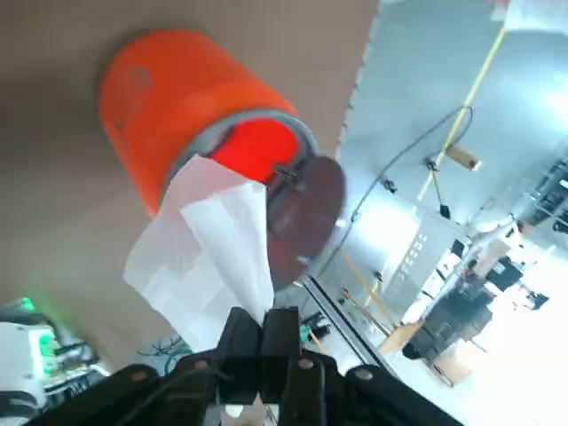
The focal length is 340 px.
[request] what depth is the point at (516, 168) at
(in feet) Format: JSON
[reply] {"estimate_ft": 12.1}
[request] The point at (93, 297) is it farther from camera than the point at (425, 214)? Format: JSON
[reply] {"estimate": false}
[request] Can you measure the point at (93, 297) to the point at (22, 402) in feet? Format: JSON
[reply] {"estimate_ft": 0.6}
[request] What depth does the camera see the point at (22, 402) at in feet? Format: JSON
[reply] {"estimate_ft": 1.7}
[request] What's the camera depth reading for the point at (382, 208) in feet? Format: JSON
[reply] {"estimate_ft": 8.5}
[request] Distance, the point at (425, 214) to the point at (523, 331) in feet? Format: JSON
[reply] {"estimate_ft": 8.9}
